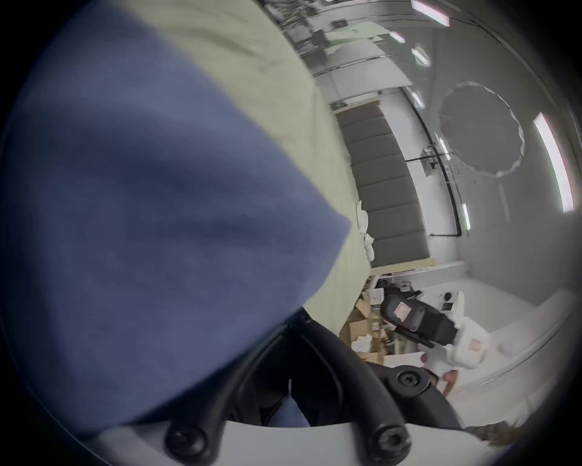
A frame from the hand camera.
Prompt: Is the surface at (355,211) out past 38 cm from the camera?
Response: Yes.

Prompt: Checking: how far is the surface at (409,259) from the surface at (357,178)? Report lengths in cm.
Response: 56.2 cm.

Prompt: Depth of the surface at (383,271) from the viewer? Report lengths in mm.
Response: 866 mm.

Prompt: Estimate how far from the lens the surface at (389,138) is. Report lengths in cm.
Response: 86.5 cm.

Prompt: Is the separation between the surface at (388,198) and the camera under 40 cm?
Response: No.

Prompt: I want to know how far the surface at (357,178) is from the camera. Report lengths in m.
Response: 0.966 m.

